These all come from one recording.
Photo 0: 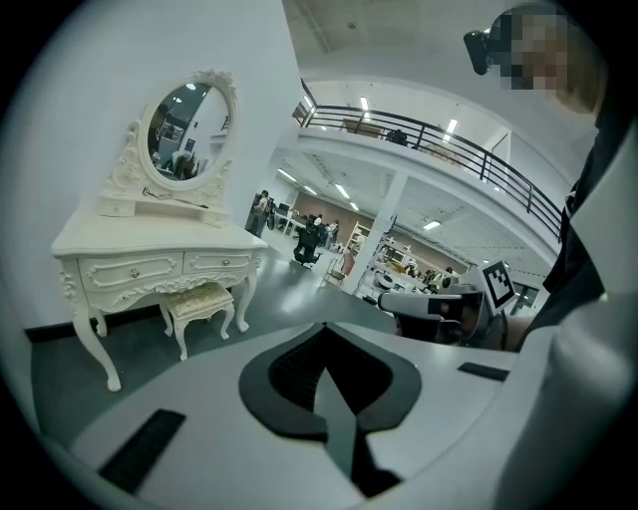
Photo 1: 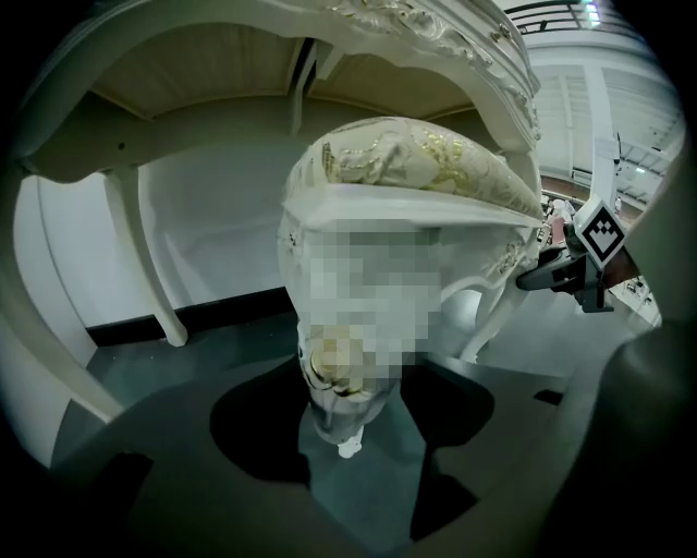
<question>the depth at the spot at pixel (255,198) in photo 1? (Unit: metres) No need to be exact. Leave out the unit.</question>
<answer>0.4</answer>
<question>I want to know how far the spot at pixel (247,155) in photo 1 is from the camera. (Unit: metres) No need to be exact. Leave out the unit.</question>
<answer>0.3</answer>
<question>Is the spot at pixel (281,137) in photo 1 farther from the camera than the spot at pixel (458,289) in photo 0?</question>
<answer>yep</answer>
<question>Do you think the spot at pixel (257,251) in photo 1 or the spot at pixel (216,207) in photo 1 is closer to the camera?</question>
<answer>spot at pixel (216,207) in photo 1</answer>
